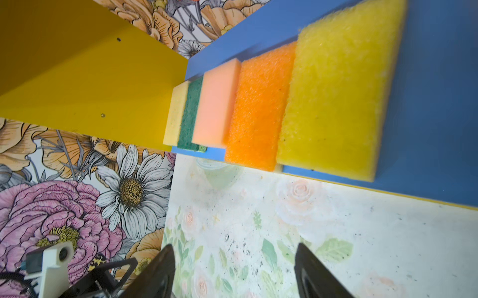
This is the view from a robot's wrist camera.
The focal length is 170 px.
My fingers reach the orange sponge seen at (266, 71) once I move 1.4 inches to the right, 3.3 inches up and 5.2 inches forward.
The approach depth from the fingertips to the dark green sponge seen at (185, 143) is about 8.0 inches.
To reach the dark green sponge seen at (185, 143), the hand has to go left.
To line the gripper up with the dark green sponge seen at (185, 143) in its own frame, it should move 3.2 inches to the left and 0.8 inches down.
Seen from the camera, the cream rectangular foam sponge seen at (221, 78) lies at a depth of 8.6 inches.
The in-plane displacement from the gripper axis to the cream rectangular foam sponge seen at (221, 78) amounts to 0.5 inches to the left and 3.0 inches up.
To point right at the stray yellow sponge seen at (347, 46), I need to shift 3.3 inches to the right and 4.0 inches up.
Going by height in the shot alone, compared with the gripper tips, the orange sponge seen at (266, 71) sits higher.
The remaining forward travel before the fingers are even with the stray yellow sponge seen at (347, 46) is 3.2 inches.
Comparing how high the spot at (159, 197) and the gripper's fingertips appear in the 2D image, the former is higher.
